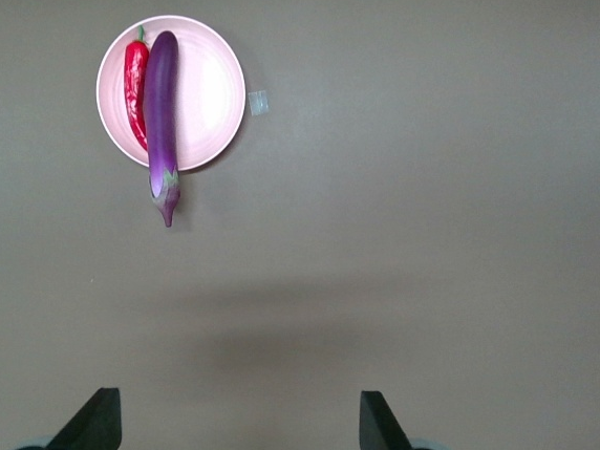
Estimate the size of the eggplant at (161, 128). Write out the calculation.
Real size ≈ 23.2 cm
Edge pixels: (160, 34), (162, 214)
Size in pixels = √((162 - 160)² + (214 - 34)²) = 180 px
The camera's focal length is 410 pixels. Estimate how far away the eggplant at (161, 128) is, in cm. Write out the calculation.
Depth = focal length × real size / size in pixels = 410 × 23.2 / 180 = 52.8 cm
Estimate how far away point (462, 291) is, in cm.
57.8
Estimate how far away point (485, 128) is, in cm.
54.8
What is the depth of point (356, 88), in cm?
54.7
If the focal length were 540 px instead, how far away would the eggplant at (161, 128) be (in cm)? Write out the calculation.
Depth = focal length × real size / size in pixels = 540 × 23.2 / 180 = 69.6 cm
